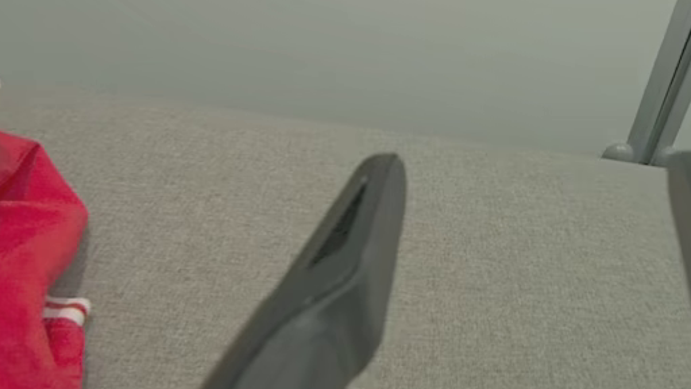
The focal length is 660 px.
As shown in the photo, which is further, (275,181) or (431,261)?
(275,181)

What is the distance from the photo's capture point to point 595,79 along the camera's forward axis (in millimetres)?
718

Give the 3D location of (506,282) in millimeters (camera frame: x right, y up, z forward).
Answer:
(79, -45, 331)

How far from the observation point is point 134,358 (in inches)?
11.20

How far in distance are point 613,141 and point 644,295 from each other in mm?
476

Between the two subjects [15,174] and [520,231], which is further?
[520,231]

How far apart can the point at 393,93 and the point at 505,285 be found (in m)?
0.452

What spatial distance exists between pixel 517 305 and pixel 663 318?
3.04 inches

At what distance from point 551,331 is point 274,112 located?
0.521 m

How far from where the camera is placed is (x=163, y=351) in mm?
288

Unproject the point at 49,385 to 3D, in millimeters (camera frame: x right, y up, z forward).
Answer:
(-89, -59, 247)

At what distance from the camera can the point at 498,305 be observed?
0.317 metres

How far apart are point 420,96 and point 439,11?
0.334 ft

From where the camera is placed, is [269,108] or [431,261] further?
[269,108]

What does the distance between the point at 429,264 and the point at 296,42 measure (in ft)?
1.464

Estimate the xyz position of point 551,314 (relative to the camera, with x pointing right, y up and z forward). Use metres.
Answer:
(0.097, -0.059, 0.314)

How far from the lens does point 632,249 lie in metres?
0.363

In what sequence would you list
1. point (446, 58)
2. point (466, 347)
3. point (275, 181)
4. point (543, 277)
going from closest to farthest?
point (466, 347) → point (543, 277) → point (275, 181) → point (446, 58)

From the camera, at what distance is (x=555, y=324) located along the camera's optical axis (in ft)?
1.016

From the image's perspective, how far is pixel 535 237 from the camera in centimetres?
36.9

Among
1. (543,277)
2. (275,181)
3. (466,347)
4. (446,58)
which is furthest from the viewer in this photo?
(446,58)

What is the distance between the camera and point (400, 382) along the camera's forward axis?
27.9cm

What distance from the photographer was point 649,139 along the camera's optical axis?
75.9 cm
